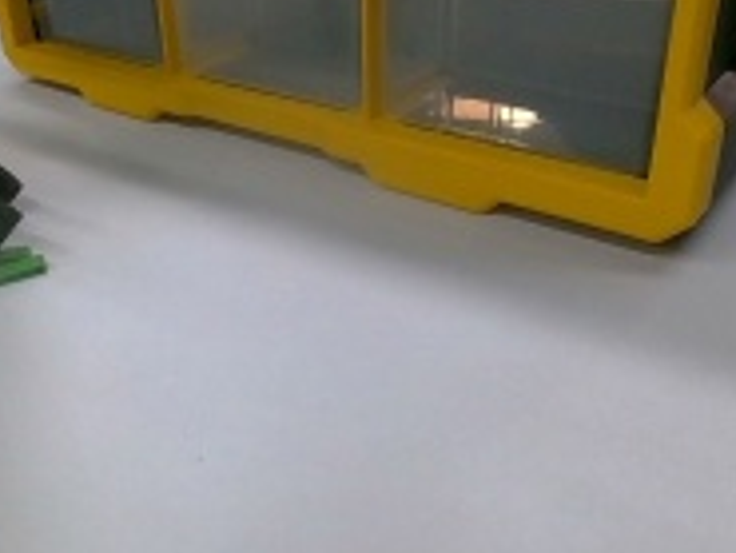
Operator: Distance of the point at x=352, y=407 from camera < 100 mm? Yes or no?
Robot: no
Operator: Not the pixel distance, the real one: how far is the point at x=272, y=204 from the point at x=582, y=21? [millimetres]
Robot: about 137 mm
Operator: Which of the point at x=272, y=204 and the point at x=614, y=368 is the camera farther from?
Robot: the point at x=272, y=204
Operator: depth of the point at x=169, y=181 relative to the point at x=29, y=252, how much more
[millimetres]
Robot: about 58 mm
